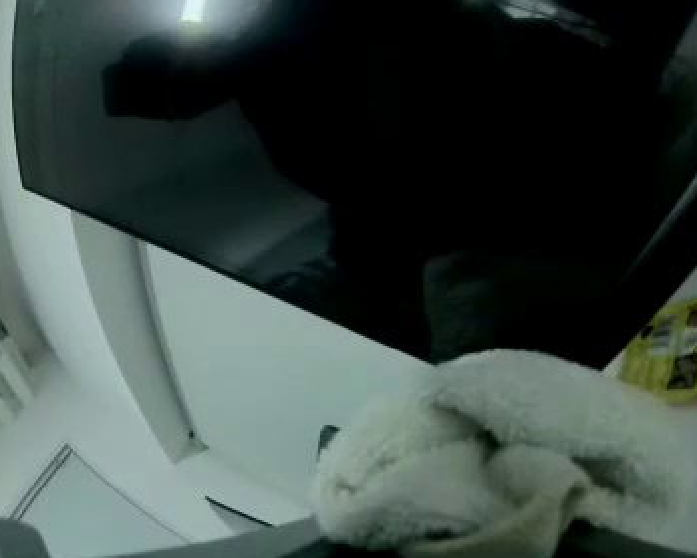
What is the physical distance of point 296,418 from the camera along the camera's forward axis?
83.4 cm

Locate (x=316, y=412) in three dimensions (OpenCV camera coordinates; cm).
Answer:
(-10.0, 35.0, 77.9)

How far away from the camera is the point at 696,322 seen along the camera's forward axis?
0.352 feet

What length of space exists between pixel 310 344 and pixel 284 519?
3.261 feet

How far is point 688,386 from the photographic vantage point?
3.70 inches

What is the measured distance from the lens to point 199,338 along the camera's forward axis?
884 mm

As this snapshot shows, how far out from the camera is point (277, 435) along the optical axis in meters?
0.939

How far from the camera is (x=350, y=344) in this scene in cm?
63.5

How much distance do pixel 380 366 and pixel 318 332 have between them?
0.497 ft

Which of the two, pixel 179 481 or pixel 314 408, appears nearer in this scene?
pixel 314 408

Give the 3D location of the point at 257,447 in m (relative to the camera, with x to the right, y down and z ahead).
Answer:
(-0.379, 0.608, 1.054)

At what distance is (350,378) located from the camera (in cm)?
67.1

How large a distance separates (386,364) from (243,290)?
1.184 ft

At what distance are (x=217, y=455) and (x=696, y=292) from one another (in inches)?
67.33

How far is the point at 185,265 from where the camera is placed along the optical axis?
0.770 meters

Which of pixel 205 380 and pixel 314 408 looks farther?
pixel 205 380
